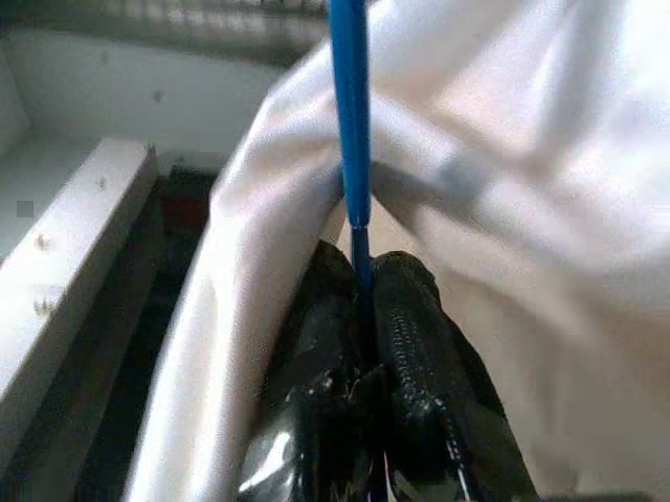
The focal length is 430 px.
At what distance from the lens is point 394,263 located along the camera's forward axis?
8.5cm

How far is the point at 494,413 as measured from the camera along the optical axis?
6.2 centimetres

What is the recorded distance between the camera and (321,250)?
0.257 feet

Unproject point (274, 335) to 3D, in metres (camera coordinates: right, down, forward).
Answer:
(-0.010, 0.014, 0.066)

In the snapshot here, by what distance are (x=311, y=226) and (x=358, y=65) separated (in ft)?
0.103

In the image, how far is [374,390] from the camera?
62 mm

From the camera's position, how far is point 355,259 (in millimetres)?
78

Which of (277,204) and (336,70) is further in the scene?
(277,204)

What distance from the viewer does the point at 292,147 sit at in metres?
0.098

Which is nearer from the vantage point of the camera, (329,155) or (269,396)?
(269,396)

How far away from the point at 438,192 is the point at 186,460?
0.217ft

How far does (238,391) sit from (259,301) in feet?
0.046

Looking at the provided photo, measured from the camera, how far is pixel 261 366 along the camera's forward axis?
0.206 ft

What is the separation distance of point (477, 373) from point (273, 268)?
0.037 m

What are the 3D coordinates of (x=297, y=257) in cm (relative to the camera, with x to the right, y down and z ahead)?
(-0.7, 0.2, 7.5)

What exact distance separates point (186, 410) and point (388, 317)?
36 millimetres

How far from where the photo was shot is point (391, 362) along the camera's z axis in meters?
0.063

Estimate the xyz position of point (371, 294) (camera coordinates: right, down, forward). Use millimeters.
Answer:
(6, 9, 81)

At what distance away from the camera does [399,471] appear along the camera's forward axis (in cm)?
6.0
